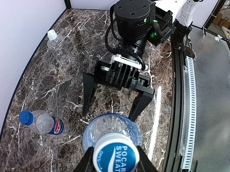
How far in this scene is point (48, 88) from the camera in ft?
1.58

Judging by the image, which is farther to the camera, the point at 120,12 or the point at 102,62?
the point at 102,62

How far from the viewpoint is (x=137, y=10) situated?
161 mm

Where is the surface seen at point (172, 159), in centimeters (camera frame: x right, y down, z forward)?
(22.6, 27.1, 36.7)

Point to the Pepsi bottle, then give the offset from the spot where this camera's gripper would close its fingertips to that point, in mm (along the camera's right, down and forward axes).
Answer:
(47,124), offset (-161, 41, 171)

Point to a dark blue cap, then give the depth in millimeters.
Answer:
(25, 117), 203 millimeters

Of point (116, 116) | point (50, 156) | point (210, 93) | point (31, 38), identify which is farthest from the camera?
point (31, 38)

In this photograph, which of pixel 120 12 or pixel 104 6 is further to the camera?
pixel 104 6

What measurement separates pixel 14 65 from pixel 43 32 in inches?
10.91

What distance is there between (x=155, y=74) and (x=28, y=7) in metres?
0.71

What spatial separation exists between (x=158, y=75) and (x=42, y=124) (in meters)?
0.46

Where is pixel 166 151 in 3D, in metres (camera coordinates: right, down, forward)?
(0.199, 0.240, 0.381)

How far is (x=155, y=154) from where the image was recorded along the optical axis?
1.241ft

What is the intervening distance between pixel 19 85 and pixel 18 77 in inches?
1.80

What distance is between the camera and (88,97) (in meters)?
0.21

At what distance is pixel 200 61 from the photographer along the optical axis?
1.764 feet

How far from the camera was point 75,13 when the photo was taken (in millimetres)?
695

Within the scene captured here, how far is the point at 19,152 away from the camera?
365 millimetres

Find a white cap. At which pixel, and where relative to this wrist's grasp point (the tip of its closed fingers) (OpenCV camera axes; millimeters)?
[52,34], offset (-210, -234, 278)

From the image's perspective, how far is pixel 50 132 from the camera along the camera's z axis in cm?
28.7

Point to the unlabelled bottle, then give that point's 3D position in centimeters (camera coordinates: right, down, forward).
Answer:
(58,48), at (-20.0, -14.2, 42.0)
